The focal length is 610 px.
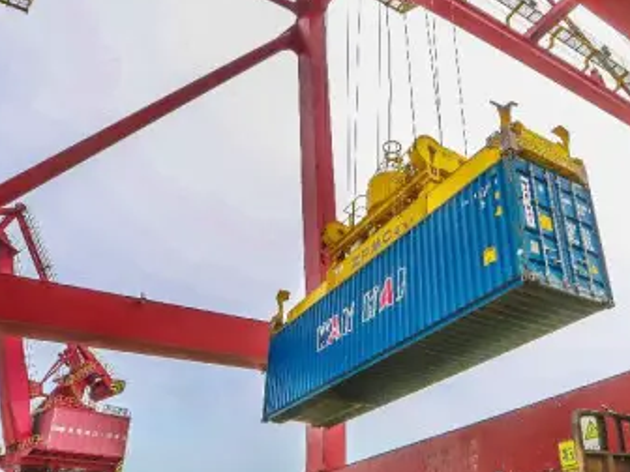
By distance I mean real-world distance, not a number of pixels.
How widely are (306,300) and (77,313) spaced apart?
4.46 metres

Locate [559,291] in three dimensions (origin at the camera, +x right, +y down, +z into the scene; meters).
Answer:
(3.30, 0.75, 7.66)

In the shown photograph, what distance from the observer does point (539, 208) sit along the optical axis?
321 inches

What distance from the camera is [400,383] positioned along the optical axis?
11.1 metres

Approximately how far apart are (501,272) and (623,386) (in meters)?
2.66

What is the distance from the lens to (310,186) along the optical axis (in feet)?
58.6

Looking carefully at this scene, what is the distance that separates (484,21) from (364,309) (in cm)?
744

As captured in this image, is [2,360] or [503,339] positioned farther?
[2,360]

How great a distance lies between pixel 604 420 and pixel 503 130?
14.5 ft

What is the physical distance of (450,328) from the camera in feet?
28.6

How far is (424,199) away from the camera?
993cm

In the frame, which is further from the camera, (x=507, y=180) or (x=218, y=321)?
(x=218, y=321)

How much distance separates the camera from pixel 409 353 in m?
9.68

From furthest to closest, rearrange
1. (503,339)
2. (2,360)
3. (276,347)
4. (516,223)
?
(2,360) > (276,347) > (503,339) > (516,223)

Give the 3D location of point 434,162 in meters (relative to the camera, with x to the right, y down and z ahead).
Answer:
(2.11, -1.28, 10.39)

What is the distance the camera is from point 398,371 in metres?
10.5

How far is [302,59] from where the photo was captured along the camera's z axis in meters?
19.7

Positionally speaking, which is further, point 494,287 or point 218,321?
point 218,321

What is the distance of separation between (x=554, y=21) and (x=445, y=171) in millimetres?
5859

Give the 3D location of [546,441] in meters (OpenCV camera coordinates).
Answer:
(3.39, 3.02, 8.30)

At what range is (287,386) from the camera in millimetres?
12940

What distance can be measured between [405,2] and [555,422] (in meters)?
9.84

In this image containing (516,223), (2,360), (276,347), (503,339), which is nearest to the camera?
(516,223)
